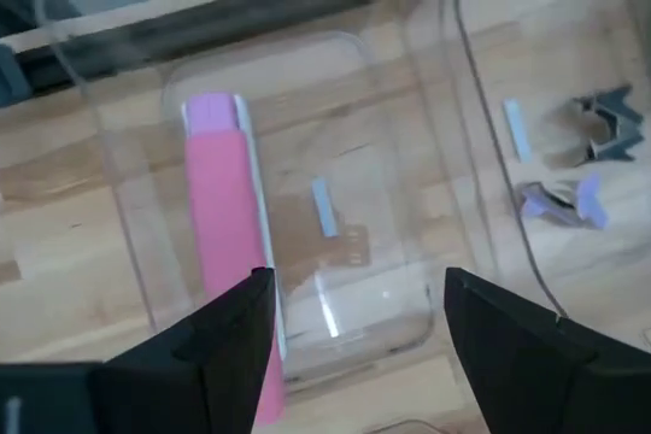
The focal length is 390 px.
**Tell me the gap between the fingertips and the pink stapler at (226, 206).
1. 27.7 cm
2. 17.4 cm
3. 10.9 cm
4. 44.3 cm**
3

